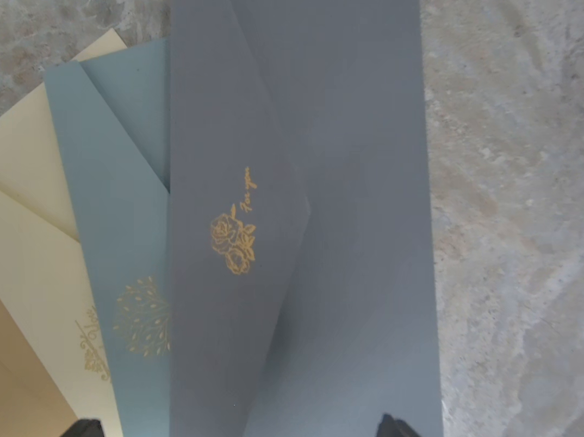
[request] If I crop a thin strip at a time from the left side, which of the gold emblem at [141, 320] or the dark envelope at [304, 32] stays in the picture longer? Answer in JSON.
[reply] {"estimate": "the dark envelope"}
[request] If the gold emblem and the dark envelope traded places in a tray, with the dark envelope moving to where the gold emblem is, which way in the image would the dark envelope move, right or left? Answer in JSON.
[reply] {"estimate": "left"}
